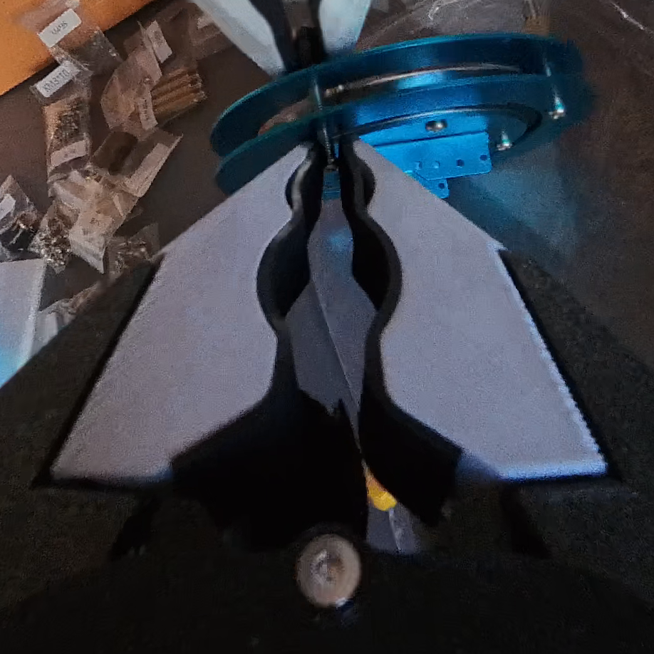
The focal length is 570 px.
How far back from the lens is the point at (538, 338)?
82 millimeters

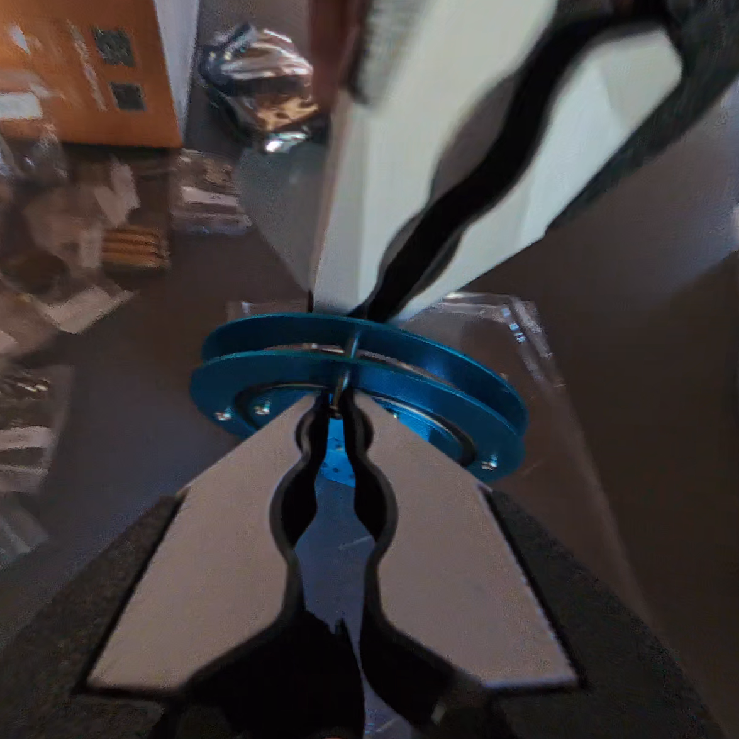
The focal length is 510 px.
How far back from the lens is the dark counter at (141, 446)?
228 millimeters

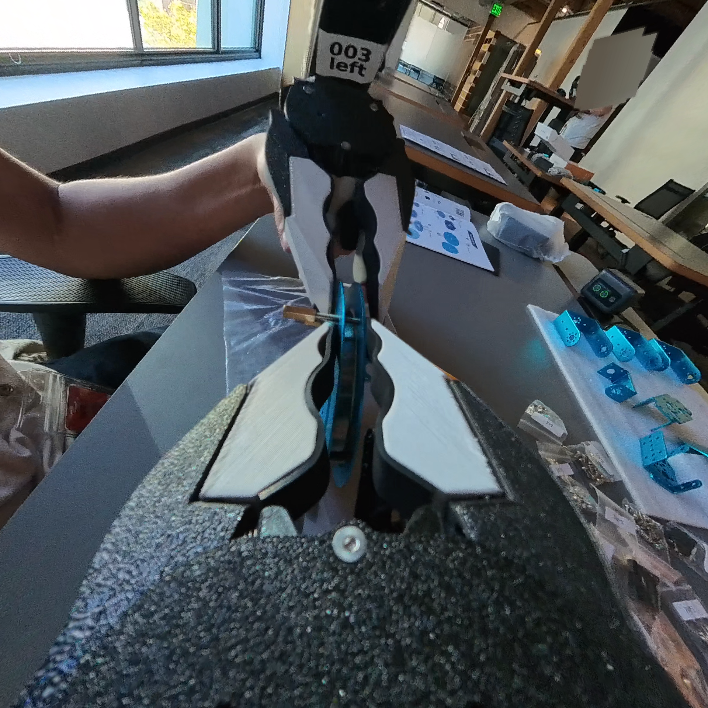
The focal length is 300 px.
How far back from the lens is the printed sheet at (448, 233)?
578 millimeters

